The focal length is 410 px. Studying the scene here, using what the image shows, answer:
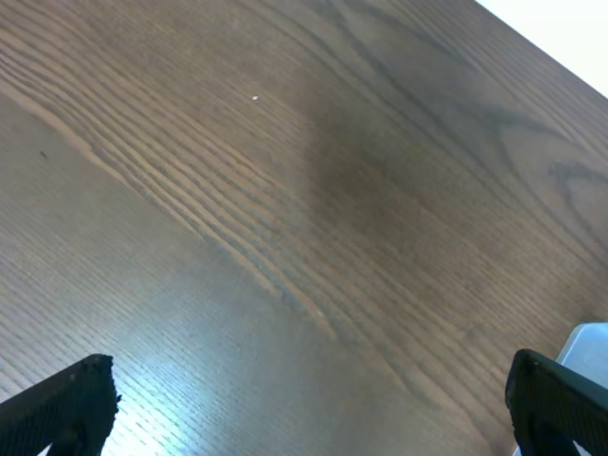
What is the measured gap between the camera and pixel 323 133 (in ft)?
1.24

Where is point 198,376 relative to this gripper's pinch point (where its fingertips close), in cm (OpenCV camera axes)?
(-8.4, 8.6, 23.6)

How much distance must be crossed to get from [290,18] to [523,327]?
0.36 m

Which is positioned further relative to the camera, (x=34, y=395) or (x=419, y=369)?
(x=419, y=369)

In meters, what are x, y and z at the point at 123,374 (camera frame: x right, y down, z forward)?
(-0.143, 0.116, 0.323)

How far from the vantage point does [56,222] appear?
0.33 meters

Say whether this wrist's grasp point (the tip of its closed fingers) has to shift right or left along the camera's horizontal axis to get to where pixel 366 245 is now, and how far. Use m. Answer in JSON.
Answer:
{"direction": "right", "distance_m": 0.057}

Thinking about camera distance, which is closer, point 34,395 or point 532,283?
point 34,395

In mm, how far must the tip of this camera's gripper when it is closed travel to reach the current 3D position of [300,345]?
260

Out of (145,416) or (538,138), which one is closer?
(145,416)

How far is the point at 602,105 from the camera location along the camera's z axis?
0.43 metres

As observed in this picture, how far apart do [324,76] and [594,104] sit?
0.946 ft

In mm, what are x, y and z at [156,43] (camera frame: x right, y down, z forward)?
(-133, -166, 368)

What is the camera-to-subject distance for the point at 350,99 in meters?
0.39

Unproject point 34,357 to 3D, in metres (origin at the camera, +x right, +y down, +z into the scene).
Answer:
(-0.209, 0.101, 0.315)

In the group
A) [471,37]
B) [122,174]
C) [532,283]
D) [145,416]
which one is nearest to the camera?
[145,416]

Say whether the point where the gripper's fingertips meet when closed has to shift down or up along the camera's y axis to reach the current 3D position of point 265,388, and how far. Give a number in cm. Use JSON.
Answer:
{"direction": "down", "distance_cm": 9.8}

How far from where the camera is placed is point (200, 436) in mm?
324

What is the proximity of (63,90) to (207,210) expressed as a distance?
6.33 inches

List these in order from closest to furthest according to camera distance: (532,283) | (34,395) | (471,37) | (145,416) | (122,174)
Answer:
(34,395) < (145,416) < (122,174) < (532,283) < (471,37)

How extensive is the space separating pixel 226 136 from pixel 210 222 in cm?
7.8

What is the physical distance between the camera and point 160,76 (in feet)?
1.20

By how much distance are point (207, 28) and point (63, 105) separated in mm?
143

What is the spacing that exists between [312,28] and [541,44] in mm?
242

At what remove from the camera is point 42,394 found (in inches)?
2.85

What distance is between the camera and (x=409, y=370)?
35.7 cm

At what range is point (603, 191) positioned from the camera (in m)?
0.41
